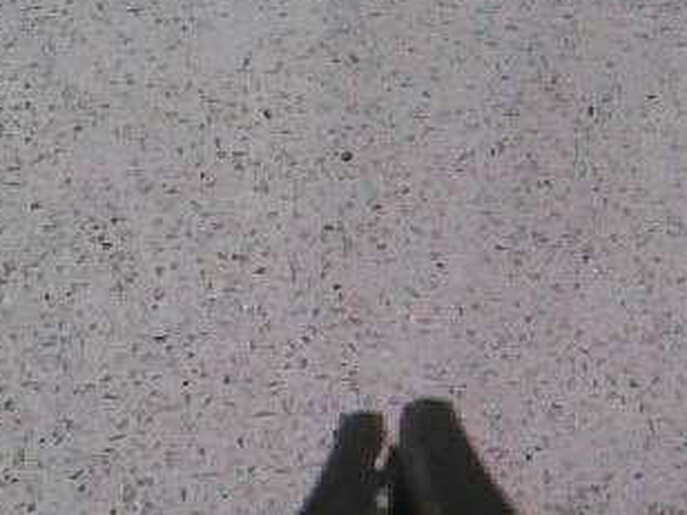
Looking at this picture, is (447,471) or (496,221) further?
(496,221)

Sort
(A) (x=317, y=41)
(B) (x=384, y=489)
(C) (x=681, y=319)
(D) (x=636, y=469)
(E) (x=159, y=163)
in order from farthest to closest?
(A) (x=317, y=41) → (E) (x=159, y=163) → (C) (x=681, y=319) → (D) (x=636, y=469) → (B) (x=384, y=489)

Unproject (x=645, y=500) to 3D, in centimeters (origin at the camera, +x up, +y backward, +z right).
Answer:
(-5.5, -25.2, 6.9)

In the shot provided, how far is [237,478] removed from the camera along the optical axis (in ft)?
0.826

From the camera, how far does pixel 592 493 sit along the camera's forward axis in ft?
0.830

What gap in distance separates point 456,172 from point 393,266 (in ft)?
0.117

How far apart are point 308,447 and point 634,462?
76 mm

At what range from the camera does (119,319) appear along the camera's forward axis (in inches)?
10.73

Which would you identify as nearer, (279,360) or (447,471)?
(447,471)

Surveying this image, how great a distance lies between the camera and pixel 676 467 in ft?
0.843

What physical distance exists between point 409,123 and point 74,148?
0.303ft

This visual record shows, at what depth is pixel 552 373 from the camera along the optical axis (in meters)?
0.269

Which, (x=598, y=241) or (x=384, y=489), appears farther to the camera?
(x=598, y=241)

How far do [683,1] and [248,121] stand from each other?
0.145 metres

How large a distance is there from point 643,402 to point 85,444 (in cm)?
13.1

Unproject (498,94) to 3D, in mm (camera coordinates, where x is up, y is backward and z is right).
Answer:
(48, -317, 45)

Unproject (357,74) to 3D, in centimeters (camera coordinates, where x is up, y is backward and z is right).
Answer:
(5.4, -31.9, 0.4)

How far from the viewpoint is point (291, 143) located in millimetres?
304

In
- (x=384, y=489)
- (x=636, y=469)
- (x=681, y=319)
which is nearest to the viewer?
(x=384, y=489)

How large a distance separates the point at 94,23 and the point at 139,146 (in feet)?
0.162

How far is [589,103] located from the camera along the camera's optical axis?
12.47 inches

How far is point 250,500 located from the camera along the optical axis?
0.249 meters

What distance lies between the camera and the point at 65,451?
0.832ft
